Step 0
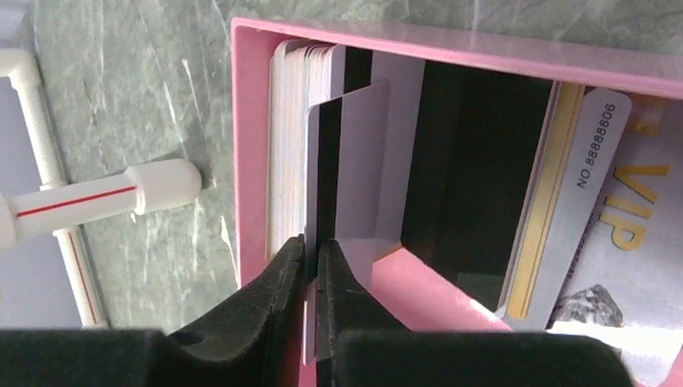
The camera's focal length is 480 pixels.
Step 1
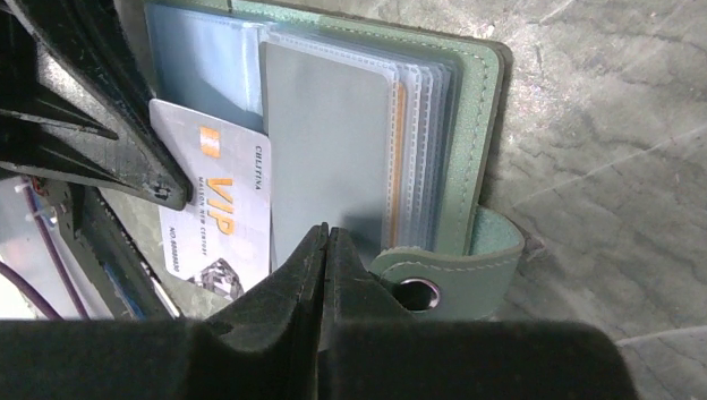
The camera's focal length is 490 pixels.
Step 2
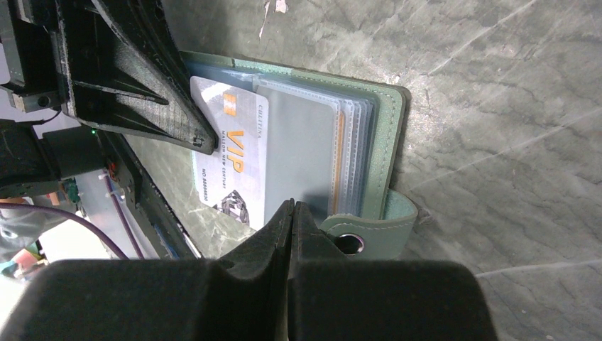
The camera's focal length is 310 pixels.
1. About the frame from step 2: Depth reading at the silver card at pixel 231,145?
Roughly 17.7 centimeters from the viewpoint.
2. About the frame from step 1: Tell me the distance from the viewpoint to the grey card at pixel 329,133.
I'd estimate 14.0 centimeters.
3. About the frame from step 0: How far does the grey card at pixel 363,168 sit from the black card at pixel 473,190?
That's roughly 4.2 centimeters.
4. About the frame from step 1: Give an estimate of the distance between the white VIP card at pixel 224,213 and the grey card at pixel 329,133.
Just about 7.4 centimeters.
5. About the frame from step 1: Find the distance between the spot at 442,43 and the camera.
Roughly 12.1 centimeters.
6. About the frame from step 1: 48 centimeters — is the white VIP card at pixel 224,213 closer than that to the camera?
Yes.
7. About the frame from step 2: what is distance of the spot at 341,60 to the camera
Maybe 12.8 centimeters.
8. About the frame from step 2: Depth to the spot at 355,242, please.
Roughly 10.7 centimeters.
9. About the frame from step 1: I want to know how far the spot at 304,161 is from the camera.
Approximately 15.3 centimeters.
